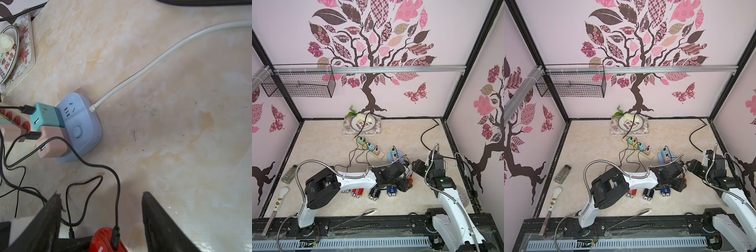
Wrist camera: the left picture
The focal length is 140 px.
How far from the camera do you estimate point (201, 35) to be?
0.200 m

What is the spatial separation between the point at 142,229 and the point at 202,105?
6.56 inches

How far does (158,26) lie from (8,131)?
12.36 inches

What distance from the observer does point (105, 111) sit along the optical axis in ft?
0.797

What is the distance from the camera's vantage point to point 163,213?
0.258 ft

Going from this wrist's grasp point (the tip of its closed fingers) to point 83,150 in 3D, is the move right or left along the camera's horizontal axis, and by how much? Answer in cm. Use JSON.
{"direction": "left", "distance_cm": 5.1}

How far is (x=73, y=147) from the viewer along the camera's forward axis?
8.69 inches

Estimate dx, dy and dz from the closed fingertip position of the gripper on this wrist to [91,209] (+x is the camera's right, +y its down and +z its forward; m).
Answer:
(-0.042, 0.079, 0.133)

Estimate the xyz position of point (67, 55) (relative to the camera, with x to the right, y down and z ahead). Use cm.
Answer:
(-13.6, -15.2, 30.2)

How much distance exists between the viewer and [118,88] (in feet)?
0.739

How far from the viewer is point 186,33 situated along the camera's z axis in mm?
209

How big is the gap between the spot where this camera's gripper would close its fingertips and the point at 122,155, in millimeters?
126

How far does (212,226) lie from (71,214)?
205 mm

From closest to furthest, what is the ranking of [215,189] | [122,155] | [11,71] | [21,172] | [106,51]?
[215,189], [122,155], [106,51], [21,172], [11,71]

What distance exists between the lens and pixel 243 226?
164mm

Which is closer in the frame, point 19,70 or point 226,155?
point 226,155

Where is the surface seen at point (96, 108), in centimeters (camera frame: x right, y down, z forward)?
(-5.1, -2.7, 23.1)

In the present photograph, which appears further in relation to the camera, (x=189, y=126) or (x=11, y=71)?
(x=11, y=71)

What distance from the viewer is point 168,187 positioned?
0.631 feet

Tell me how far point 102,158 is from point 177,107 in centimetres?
13.2

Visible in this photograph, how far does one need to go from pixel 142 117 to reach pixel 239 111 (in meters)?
0.105

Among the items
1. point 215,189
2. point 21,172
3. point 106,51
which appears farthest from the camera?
point 21,172

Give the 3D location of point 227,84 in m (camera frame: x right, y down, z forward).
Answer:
(0.114, -0.044, 0.184)

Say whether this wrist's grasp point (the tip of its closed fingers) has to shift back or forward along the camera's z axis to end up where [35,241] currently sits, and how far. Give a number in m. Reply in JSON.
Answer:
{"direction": "back", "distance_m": 0.038}

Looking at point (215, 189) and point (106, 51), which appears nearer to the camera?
point (215, 189)

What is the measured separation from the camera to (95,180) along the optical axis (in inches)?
9.16

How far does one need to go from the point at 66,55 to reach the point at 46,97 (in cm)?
10.4
